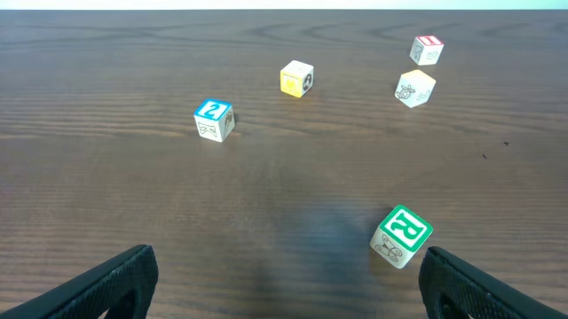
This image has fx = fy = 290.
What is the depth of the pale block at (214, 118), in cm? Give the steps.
Actual span ≈ 4.1 cm
Edge pixels: (214, 100), (214, 140)
Span in the image = 140 - 100 = 40 px
Distance = focal length × actual span / span in the image = 290 × 4.1 / 40 = 29.7 cm
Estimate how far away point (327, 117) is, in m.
0.335
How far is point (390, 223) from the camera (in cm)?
20.9
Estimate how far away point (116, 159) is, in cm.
28.9
